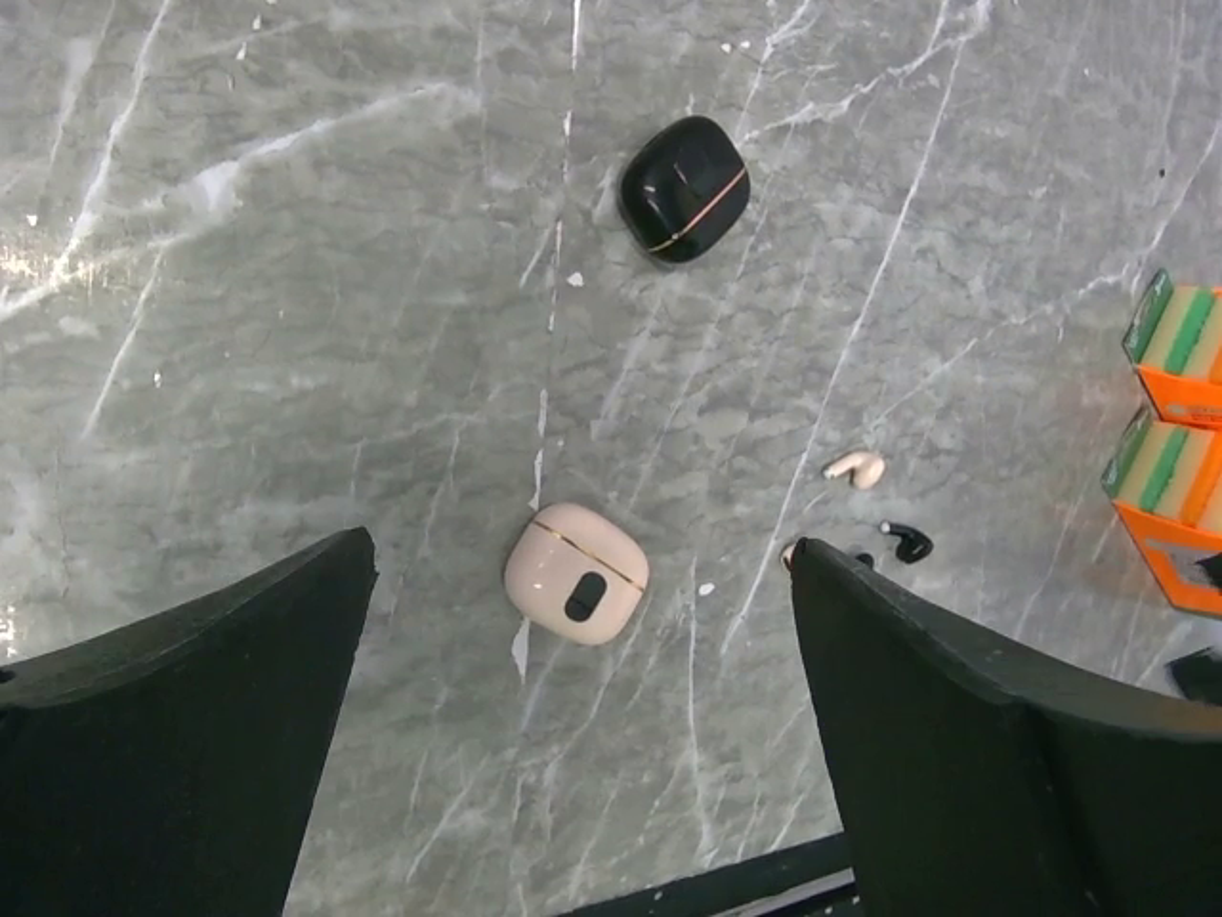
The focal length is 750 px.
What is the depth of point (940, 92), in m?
0.373
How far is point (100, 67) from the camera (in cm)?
20.3
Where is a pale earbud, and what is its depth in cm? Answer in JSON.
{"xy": [867, 467], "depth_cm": 35.6}
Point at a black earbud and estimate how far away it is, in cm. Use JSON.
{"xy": [913, 545], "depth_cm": 38.2}
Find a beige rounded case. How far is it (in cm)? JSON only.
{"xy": [575, 572], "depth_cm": 26.6}
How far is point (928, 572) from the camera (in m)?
0.404
